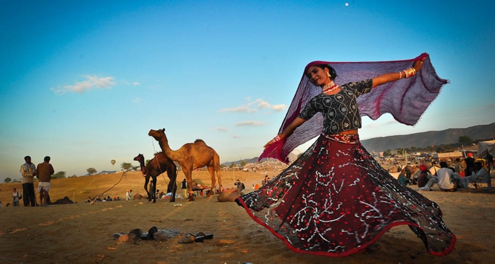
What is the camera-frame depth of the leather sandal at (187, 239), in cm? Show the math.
Edge pixels: (178, 240), (194, 240)
Real size across the line of sight ≈ 24.3 cm
Size in the image = 194 - 178 = 16 px
Focal length ≈ 280 px
Distance = focal length · real size / size in the image = 280 · 24.3 / 16 = 425.2 cm
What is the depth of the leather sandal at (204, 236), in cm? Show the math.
Edge pixels: (195, 235), (213, 236)
Real size across the line of sight ≈ 27.8 cm
Size in the image = √((213 - 195)² + (236 - 235)²) = 18 px
Distance = focal length · real size / size in the image = 280 · 27.8 / 18 = 432.4 cm
